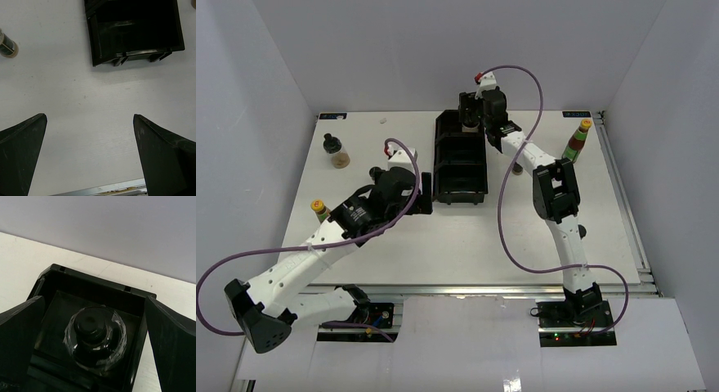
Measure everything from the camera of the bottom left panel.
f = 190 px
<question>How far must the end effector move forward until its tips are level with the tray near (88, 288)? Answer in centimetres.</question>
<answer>approximately 7.2 centimetres</answer>
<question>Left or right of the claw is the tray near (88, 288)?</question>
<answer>left</answer>
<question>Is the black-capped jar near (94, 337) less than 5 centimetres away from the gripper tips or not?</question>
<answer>yes</answer>
